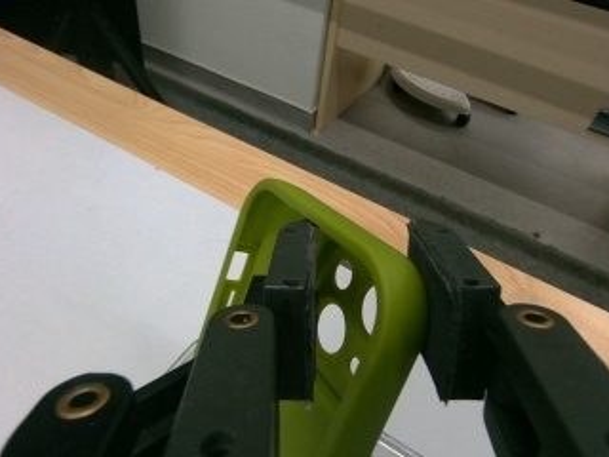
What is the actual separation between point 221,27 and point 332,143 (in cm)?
56.0

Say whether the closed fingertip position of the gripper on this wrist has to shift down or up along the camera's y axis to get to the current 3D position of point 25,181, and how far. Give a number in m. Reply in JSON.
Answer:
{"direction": "up", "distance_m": 0.040}

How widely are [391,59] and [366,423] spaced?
1.303 meters

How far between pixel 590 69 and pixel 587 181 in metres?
0.705

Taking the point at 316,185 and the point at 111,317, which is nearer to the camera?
the point at 111,317

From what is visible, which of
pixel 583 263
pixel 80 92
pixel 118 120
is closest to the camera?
pixel 118 120

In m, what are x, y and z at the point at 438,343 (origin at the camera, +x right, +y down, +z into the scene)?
(0.026, 0.023, 0.080)

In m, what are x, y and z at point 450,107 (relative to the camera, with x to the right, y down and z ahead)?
(0.576, -0.477, 1.599)

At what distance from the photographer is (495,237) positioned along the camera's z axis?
1.260 m

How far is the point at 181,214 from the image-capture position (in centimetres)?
30.1

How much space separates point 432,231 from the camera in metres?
0.098

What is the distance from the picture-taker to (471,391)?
0.076m

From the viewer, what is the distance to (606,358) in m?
0.271

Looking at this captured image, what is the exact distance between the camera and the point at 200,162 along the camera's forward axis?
0.378m

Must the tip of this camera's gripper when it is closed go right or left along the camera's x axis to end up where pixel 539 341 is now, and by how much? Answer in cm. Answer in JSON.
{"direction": "right", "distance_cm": 2.1}

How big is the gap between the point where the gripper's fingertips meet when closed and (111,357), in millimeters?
171

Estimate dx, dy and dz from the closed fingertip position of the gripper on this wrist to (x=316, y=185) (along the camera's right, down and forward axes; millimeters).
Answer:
(-3, -45, 260)

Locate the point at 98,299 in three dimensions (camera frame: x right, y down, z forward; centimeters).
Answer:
(-11.9, 4.1, 24.5)

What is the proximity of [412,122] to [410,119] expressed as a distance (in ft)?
0.100

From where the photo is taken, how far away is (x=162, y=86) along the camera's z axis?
1.658 meters

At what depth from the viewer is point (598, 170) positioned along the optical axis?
159.0 cm

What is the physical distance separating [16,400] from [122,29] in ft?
4.870

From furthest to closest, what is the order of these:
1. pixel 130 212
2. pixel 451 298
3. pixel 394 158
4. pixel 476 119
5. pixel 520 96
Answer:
pixel 476 119 → pixel 394 158 → pixel 520 96 → pixel 130 212 → pixel 451 298

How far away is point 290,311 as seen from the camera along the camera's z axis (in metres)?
0.075

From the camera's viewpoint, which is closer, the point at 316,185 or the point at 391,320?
the point at 391,320

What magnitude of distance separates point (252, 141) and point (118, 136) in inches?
43.28
